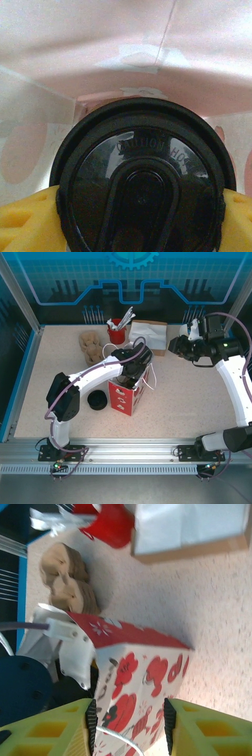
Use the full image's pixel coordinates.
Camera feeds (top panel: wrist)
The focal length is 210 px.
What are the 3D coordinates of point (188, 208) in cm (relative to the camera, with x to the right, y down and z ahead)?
(2.5, 3.3, 8.1)

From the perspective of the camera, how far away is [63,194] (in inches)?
3.43

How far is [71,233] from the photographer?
0.081m

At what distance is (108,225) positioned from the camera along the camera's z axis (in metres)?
0.078

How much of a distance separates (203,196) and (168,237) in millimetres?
21

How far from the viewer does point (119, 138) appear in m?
0.083

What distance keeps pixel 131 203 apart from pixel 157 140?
2.8cm

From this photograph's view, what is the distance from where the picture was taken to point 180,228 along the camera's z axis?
0.262 ft

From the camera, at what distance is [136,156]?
83 mm

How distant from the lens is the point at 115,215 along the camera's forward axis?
8.0cm

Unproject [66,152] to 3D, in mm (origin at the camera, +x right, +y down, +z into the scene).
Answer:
(-27, 12, 94)

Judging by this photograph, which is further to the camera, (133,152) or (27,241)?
(133,152)

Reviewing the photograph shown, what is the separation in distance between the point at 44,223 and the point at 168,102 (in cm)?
6.6

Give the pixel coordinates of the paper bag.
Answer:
[221, 47]

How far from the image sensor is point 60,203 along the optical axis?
0.281 feet
